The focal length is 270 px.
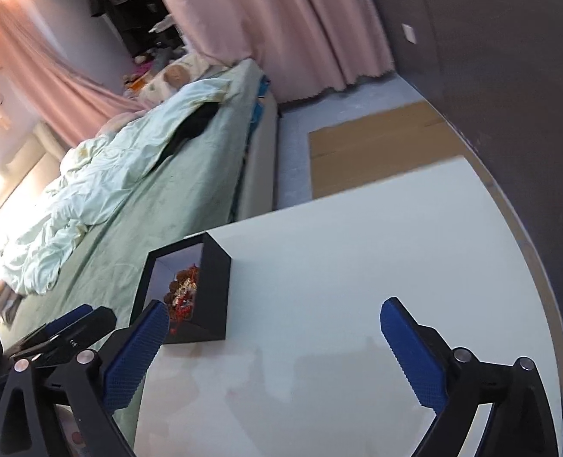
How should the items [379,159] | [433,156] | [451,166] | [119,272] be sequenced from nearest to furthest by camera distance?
[451,166] < [119,272] < [433,156] < [379,159]

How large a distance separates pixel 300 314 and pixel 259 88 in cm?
128.1

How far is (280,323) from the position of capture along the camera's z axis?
0.863 ft

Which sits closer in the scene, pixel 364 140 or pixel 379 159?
pixel 379 159

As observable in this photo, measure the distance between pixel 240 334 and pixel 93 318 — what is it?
6.64 inches

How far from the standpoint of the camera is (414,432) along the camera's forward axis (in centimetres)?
14.3

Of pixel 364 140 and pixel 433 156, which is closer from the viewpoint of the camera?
pixel 433 156

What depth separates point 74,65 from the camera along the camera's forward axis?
129.2 centimetres

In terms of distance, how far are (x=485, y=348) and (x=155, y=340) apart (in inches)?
9.36

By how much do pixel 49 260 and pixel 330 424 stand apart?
104.7 centimetres

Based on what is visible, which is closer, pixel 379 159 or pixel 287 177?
pixel 379 159

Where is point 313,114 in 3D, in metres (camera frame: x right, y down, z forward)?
(0.198, -0.694, 1.500)

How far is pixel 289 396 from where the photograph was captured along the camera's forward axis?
209 millimetres

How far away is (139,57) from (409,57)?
7.786 feet

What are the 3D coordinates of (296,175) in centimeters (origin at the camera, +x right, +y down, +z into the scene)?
(6.8, -23.8, 118.3)

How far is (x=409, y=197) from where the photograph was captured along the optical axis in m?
0.288

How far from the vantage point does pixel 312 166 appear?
3.864ft

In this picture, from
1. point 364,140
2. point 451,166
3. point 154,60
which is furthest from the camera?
point 154,60

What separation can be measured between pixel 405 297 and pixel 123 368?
22.9 centimetres

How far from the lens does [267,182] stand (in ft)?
3.204

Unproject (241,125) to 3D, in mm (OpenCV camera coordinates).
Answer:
(-138, -360, 875)

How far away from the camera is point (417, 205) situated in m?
0.276

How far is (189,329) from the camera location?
252 mm
